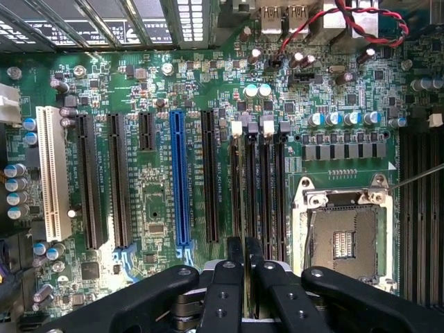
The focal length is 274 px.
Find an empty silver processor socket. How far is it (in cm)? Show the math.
Pixel: (342, 232)
Edge pixels: (297, 231), (393, 231)
Apparent size = 393 − 297 = 96 px
Physical size ≈ 7.4 cm
Distance from the camera = focal length × physical size / apparent size = 274 × 7.4 / 96 = 21.1 cm
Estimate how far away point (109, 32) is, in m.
0.163
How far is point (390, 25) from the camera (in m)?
0.189
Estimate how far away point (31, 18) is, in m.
0.182
